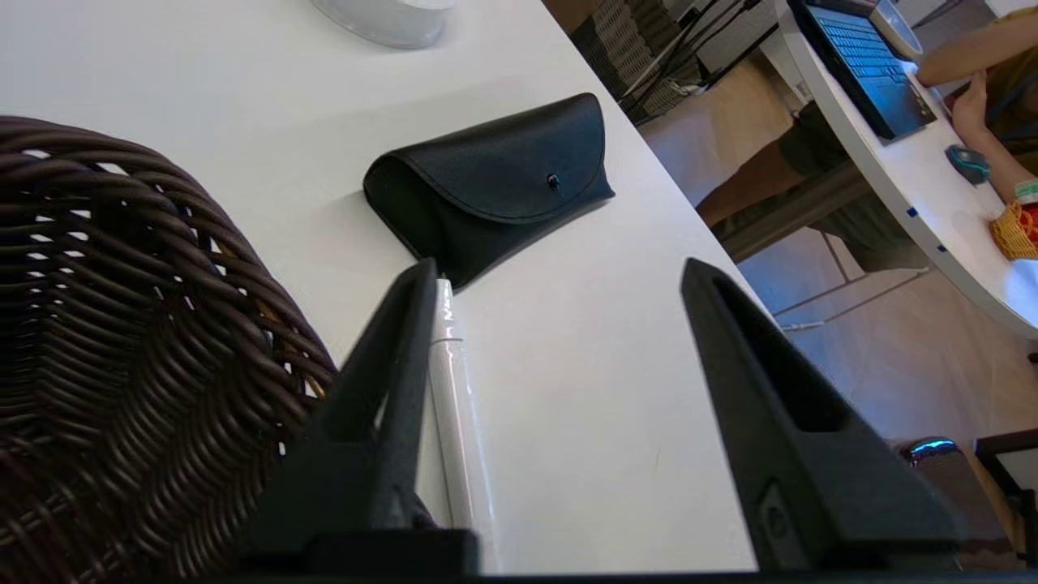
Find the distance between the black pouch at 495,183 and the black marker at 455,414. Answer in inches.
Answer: 4.7 inches
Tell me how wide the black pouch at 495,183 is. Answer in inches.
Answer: 2.9 inches
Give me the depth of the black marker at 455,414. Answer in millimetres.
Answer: 241 millimetres
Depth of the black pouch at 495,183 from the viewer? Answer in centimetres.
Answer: 27.7 centimetres
